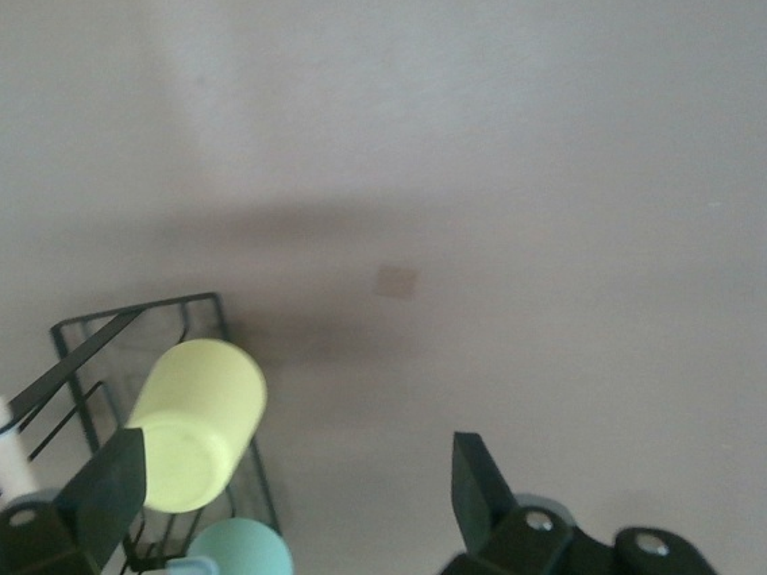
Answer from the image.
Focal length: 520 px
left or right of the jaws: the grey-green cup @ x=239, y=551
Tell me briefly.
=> From what I can see, left.
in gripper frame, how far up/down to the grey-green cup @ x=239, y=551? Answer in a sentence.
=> Go 15.2 cm down.
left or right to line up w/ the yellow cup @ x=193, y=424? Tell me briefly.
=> Left, I think.
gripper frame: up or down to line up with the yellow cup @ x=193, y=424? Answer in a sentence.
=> Move the gripper down.
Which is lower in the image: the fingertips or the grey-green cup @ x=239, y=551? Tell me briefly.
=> In the image, the grey-green cup @ x=239, y=551 appears lower than the fingertips.
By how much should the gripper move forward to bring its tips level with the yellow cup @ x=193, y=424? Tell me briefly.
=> Around 9.3 cm forward.
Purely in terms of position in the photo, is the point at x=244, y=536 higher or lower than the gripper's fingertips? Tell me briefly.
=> In the photo, the point at x=244, y=536 appears lower than the gripper's fingertips.
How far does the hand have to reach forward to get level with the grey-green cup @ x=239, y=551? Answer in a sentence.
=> The grey-green cup @ x=239, y=551 is 15.5 cm ahead.
